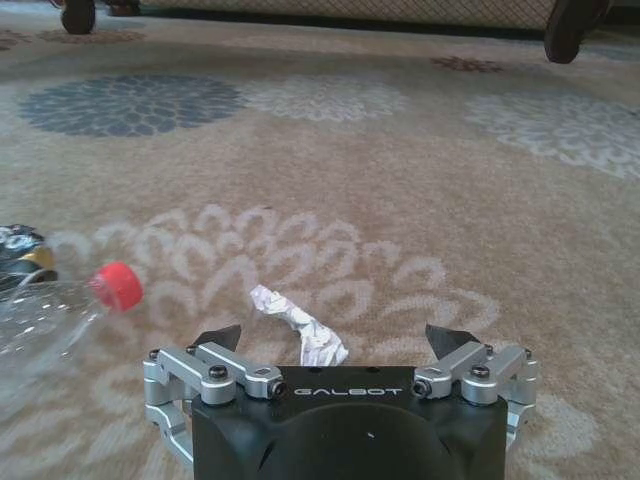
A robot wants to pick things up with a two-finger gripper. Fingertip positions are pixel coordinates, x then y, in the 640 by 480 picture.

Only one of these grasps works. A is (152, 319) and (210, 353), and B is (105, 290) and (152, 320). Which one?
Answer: B

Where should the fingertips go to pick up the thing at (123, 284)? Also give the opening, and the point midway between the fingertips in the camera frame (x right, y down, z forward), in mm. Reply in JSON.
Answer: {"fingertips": [[84, 320], [160, 295]], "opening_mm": 49, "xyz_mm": [-130, 44, 266]}

